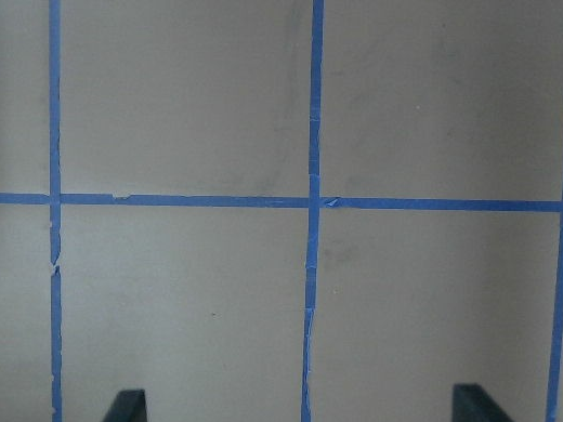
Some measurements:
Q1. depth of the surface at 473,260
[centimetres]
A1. 48.1

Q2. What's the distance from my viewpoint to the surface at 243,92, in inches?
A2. 18.4

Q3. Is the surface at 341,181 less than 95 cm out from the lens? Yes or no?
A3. yes

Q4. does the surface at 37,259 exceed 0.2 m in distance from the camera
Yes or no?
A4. yes

